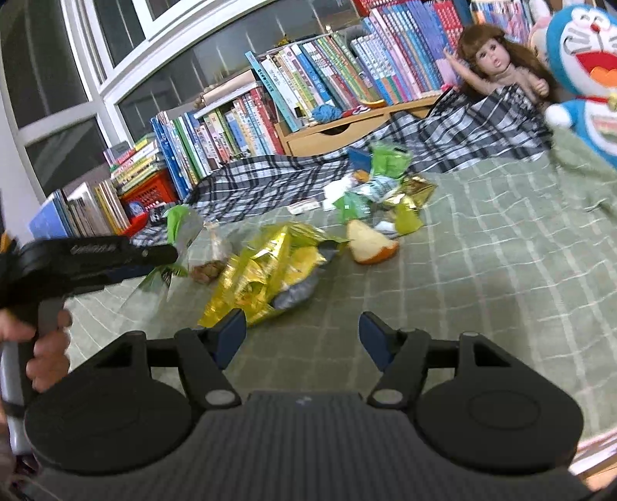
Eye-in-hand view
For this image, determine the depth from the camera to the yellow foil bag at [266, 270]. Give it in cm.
Around 23.2 cm.

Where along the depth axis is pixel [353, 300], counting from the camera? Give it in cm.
Around 23.3 cm.

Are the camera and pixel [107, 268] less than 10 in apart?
Yes.

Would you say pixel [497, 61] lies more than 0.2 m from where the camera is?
Yes.

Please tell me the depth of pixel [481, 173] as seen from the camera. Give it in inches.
Around 12.2 in.

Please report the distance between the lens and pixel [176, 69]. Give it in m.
Around 0.872 m.

